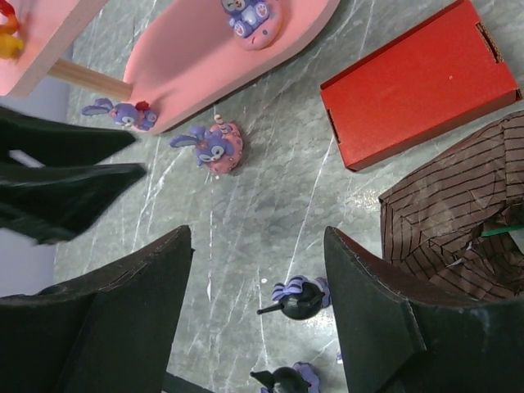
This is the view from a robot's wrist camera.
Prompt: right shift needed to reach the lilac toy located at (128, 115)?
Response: Nope

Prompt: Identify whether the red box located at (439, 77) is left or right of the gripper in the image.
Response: From the hand's current position, the red box located at (439, 77) is to the right.

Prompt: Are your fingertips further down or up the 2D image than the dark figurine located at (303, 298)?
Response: The fingertips are further up in the 2D image.

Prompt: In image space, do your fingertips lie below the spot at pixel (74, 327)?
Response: Nope.

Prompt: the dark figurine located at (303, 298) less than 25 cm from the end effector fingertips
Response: Yep

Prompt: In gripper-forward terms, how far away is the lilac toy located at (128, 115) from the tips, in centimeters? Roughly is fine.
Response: Looking down the gripper's axis, the fingertips are behind the lilac toy located at (128, 115) by 27 cm.

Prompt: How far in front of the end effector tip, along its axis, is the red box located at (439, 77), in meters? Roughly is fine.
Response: Ignoring sideways offset, the red box located at (439, 77) is ahead of the fingertips along the gripper's axis by 0.14 m.

